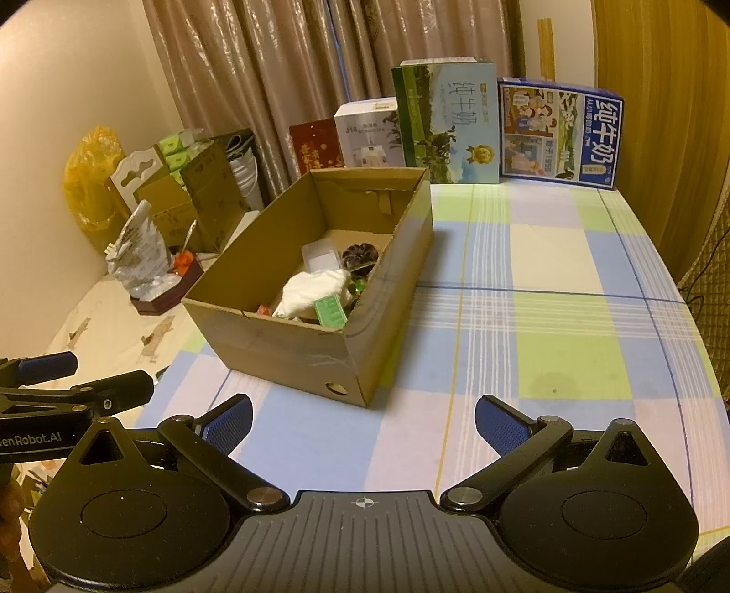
Prompt: Pick the nearer of the spot at pixel (458, 416) and the spot at pixel (381, 145).
Response: The spot at pixel (458, 416).

Prompt: Pick the nearer of the spot at pixel (194, 288) and the spot at pixel (241, 184).
Response: The spot at pixel (194, 288).

Prompt: Pick the nearer of the spot at pixel (427, 454) and the spot at pixel (111, 323).
Response: The spot at pixel (427, 454).

Prompt: Give me the depth of the spot at pixel (179, 99).
Response: 1.433 meters.

